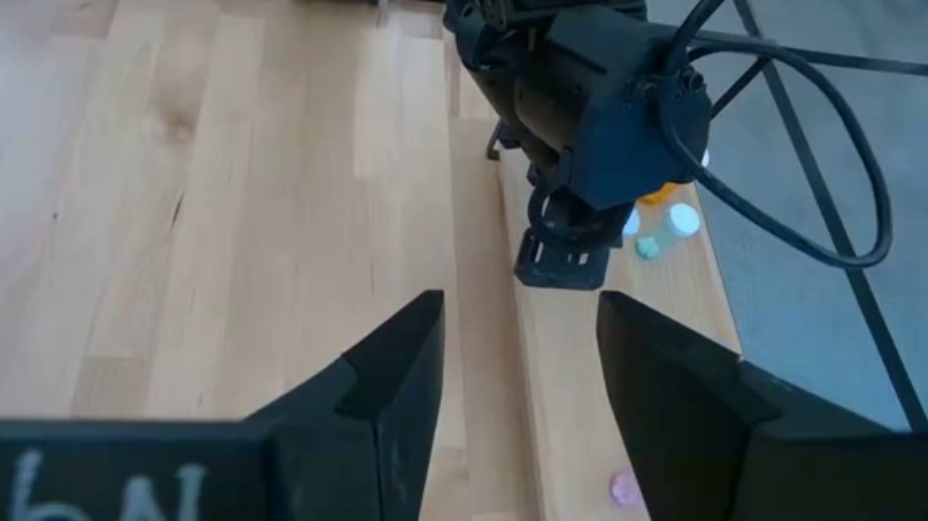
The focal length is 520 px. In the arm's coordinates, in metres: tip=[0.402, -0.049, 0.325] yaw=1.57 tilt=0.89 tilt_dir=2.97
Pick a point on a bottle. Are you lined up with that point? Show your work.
Bottle: at (680, 225)
Going straight down, the gripper lands at: (390, 458)
Error right in the picture ≈ 0.208 m
Error up in the picture ≈ 0.164 m
Picture right, in the arm's axes = (cos(yaw), sin(yaw)) = (cos(1.57), sin(1.57)) = (0.001, 1.000)
Picture up, in the arm's axes = (-sin(yaw), cos(yaw)) = (-1.000, 0.001)
Move = error right × picture right + error up × picture up = 0.208 × (0.001, 1.000) + 0.164 × (-1.000, 0.001) = (-0.164, 0.208) m
New position = tip + move = (0.402, -0.049) + (-0.164, 0.208) = (0.238, 0.159) m
Distance to move = √((-0.164)² + 0.208²) = 0.265 m
Lined up (within 0.02 m)? 0.265 ≥ 0.02, so no
